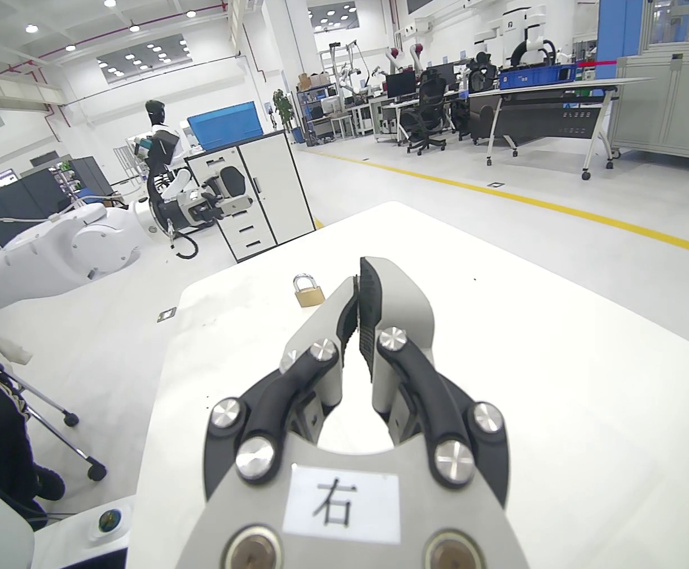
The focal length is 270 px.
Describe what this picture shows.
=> A two-fingered robot gripper is held over a white table with a small brass padlock on it, in a bright lab with another robot arm, cabinets and desks in the background.
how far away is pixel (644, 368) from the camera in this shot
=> about 23.7cm
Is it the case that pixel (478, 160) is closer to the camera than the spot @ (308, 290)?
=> no
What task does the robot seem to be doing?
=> Probably reaching for a padlock
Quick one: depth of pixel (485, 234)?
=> about 181.7cm
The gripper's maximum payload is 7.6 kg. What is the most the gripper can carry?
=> 7.6 kg
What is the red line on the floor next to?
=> The line on the floor is yellow, not red, and it runs past the desks and chairs in the background.
